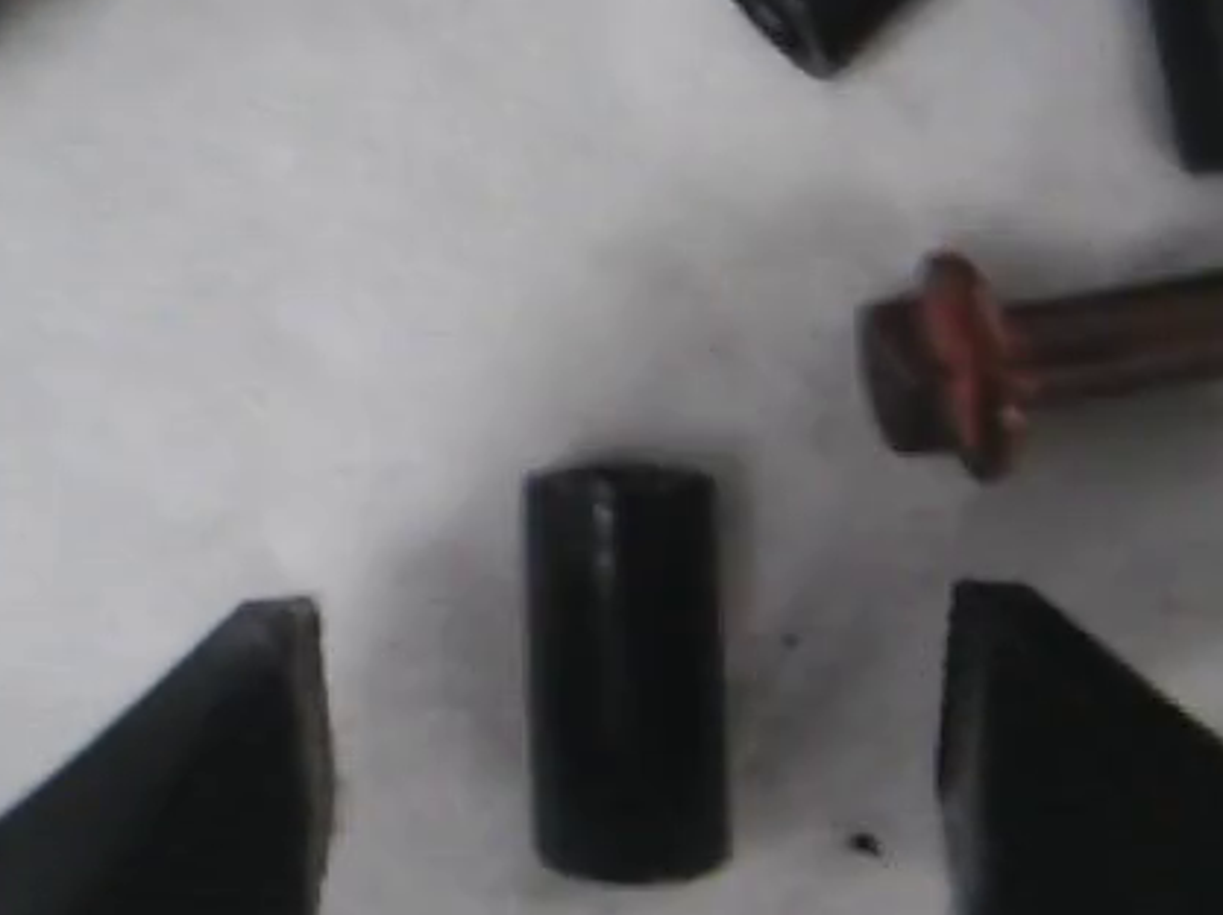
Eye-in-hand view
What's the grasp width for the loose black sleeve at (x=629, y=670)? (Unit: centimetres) Just about 1.8 centimetres.
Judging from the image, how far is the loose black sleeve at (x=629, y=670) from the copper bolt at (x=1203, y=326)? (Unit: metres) 0.064 metres or so.
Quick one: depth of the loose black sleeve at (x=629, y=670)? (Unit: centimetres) Around 13.0 centimetres.
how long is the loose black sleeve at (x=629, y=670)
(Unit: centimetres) Estimated 3.8 centimetres.
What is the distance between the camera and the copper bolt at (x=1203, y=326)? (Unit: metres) Roughly 0.138 metres.
